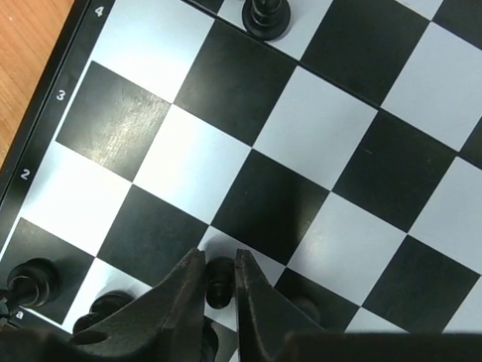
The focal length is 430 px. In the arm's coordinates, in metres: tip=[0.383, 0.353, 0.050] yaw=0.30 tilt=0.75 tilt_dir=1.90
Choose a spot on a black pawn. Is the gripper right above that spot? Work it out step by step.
Black pawn: at (266, 13)
Where the gripper would land: (220, 257)
Offset right in the picture ≈ 0.015 m
Offset up in the picture ≈ 0.080 m
Picture right, in the arm's axes = (cos(yaw), sin(yaw)) = (cos(0.30), sin(0.30)) = (0.955, 0.296)
Picture up, in the arm's axes = (-sin(yaw), cos(yaw)) = (-0.296, 0.955)
Move = offset right · picture right + offset up · picture up = 0.015 · (0.955, 0.296) + 0.080 · (-0.296, 0.955) = (-0.009, 0.081) m
New position = tip + move = (0.383, 0.353) + (-0.009, 0.081) = (0.374, 0.434) m
Length of the move = √((-0.009)² + 0.081²) = 0.081 m
Lined up (within 0.02 m)? 0.081 ≥ 0.02, so no
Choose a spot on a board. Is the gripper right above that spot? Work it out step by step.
Board: at (412, 149)
Where the gripper would land: (220, 257)
Offset right in the picture ≈ 0.067 m
Offset up in the picture ≈ 0.039 m
Picture right, in the arm's axes = (cos(yaw), sin(yaw)) = (cos(0.30), sin(0.30)) = (0.955, 0.296)
Picture up, in the arm's axes = (-sin(yaw), cos(yaw)) = (-0.296, 0.955)
Move = offset right · picture right + offset up · picture up = 0.067 · (0.955, 0.296) + 0.039 · (-0.296, 0.955) = (0.052, 0.057) m
New position = tip + move = (0.383, 0.353) + (0.052, 0.057) = (0.435, 0.410) m
Length of the move = √(0.052² + 0.057²) = 0.077 m
Lined up (within 0.02 m)? 0.077 ≥ 0.02, so no
